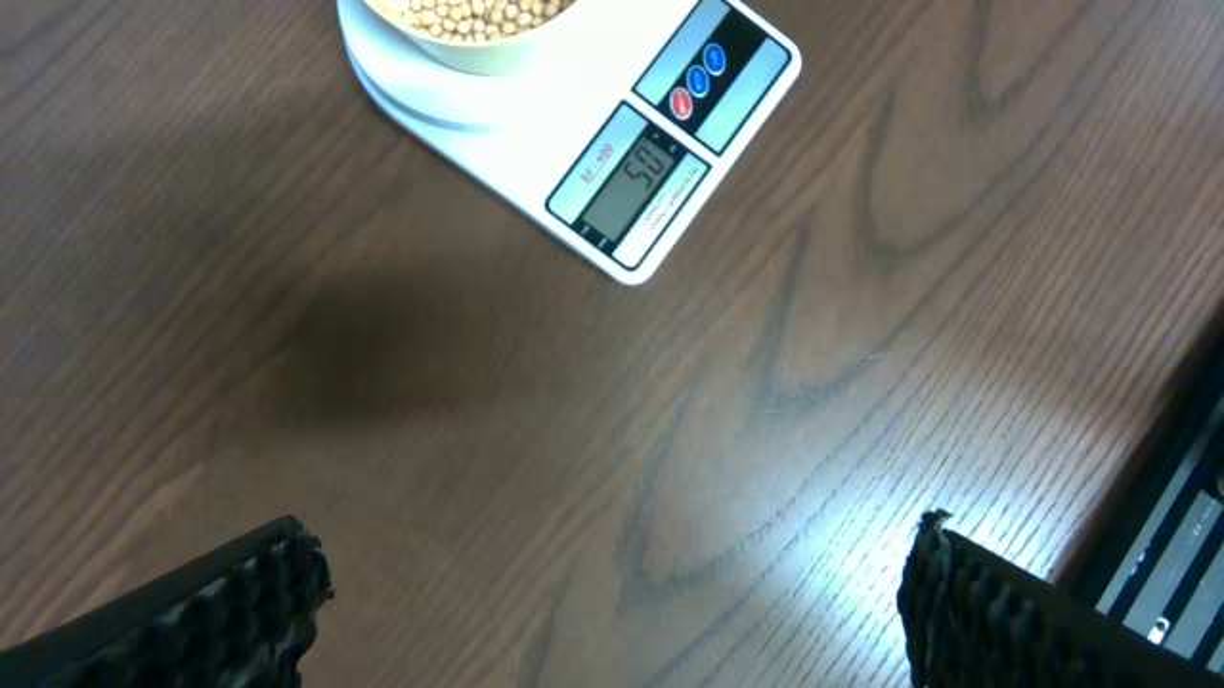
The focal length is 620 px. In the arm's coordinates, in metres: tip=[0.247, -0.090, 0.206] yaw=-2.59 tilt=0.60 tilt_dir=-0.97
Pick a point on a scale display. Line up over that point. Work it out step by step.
Scale display: pixel (632, 188)
Going straight down, the gripper lands at: (628, 473)
Offset right in the image ≈ 0.001 m
Offset up in the image ≈ 0.138 m
Image right, in the arm's axes = (cos(yaw), sin(yaw)) = (cos(-2.59), sin(-2.59)) = (-0.852, -0.524)
Image up, in the arm's axes = (-sin(yaw), cos(yaw)) = (0.524, -0.852)
Move = offset right · image right + offset up · image up = 0.001 · (-0.852, -0.524) + 0.138 · (0.524, -0.852) = (0.071, -0.118) m
Target = tip + move = (0.247, -0.090) + (0.071, -0.118) = (0.318, -0.208) m
Length of the move = √(0.071² + (-0.118)²) = 0.138 m
Lined up to begin with (within 0.02 m)? 0.138 ≥ 0.02, so no
